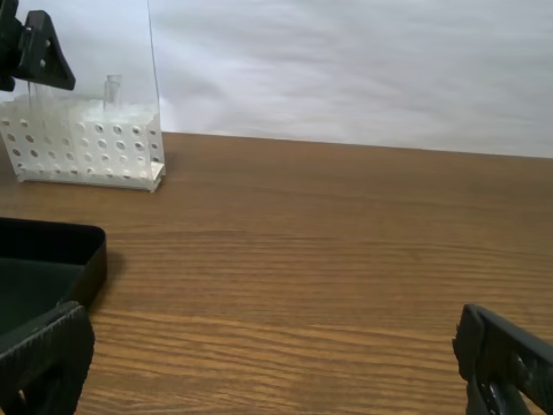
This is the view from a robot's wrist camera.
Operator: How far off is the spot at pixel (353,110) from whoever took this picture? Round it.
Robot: Maybe 60 cm.
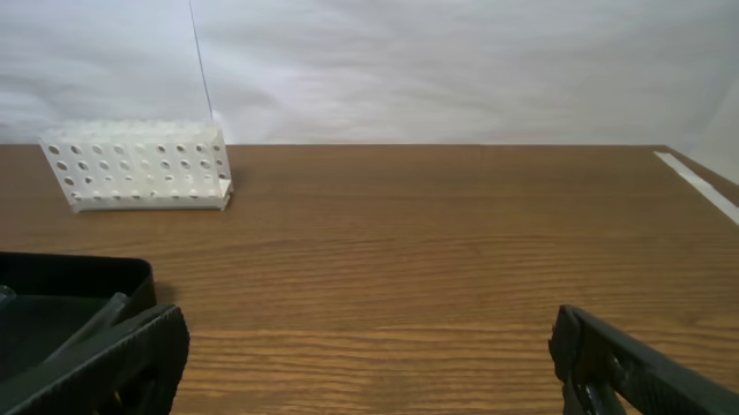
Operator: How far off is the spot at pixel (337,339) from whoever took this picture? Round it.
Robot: Maybe 31 cm.
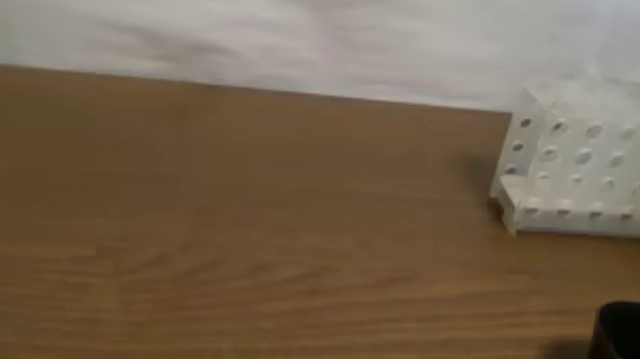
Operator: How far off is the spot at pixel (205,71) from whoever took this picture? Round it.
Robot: Maybe 63 cm.
